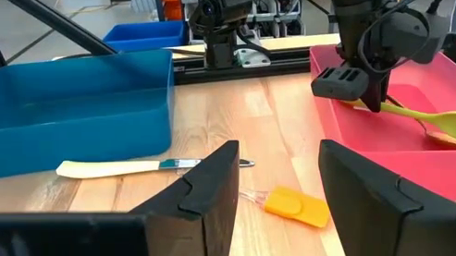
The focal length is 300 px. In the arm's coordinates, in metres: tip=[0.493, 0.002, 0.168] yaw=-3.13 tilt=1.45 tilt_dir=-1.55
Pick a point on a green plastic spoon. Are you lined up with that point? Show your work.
Green plastic spoon: at (447, 123)
Spot straight below the gripper: below the image
Gap right in the image ≈ 0.207 m
Gap up in the image ≈ 0.202 m
Image right, in the arm's axes = (cos(yaw), sin(yaw)) = (cos(-3.13), sin(-3.13)) = (-1.000, -0.012)
Image up, in the arm's axes = (-sin(yaw), cos(yaw)) = (0.012, -1.000)
Move = gap right × image right + gap up × image up = 0.207 × (-1.000, -0.012) + 0.202 × (0.012, -1.000) = (-0.205, -0.204) m
New position = tip + move = (0.493, 0.002) + (-0.205, -0.204) = (0.288, -0.202) m
Distance to move = √((-0.205)² + (-0.204)²) = 0.289 m
Lined up (within 0.02 m)? 0.289 ≥ 0.02, so no
